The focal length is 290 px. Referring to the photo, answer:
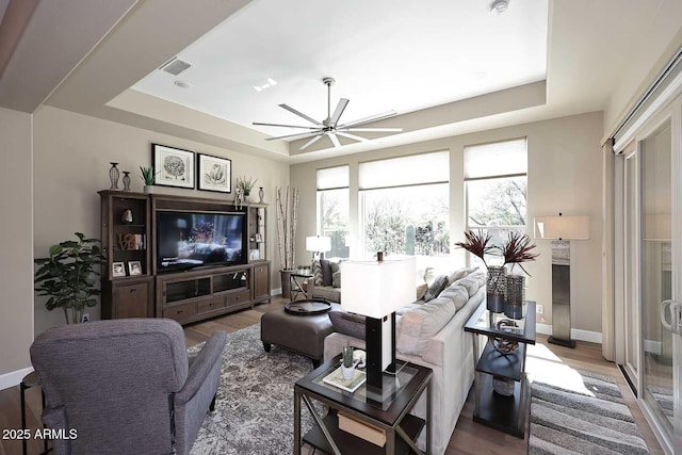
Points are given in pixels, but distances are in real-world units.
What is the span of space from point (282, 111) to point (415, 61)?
2.10m

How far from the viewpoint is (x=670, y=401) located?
6.42 ft

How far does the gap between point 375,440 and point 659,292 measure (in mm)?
2398

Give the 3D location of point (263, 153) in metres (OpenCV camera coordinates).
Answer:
(-1.51, -1.43, 5.73)

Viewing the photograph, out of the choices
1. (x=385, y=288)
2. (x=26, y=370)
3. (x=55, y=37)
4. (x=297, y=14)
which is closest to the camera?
(x=385, y=288)

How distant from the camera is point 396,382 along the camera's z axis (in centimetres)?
163

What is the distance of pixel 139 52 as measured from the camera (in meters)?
2.38

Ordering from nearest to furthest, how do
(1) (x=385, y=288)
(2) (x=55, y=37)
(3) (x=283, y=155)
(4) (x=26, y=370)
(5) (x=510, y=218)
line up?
(1) (x=385, y=288) → (2) (x=55, y=37) → (4) (x=26, y=370) → (5) (x=510, y=218) → (3) (x=283, y=155)

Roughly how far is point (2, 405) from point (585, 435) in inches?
177

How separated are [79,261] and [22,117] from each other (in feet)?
4.96

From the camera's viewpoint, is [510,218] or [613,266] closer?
[613,266]

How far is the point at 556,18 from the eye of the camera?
2.00 meters

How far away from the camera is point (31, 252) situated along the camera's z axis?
2.94m

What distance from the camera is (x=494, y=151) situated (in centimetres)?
437

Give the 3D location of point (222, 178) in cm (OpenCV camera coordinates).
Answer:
(-212, -87, 525)

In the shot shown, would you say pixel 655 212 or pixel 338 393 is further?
pixel 655 212

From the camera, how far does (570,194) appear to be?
3797 millimetres

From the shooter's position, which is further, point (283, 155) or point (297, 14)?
point (283, 155)

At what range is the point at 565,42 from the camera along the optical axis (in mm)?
2238

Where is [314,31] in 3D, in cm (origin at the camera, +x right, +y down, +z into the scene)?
(-23, -174, 262)

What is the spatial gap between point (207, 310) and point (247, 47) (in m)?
3.64

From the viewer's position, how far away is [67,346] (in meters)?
1.29

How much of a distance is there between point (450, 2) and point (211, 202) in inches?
163
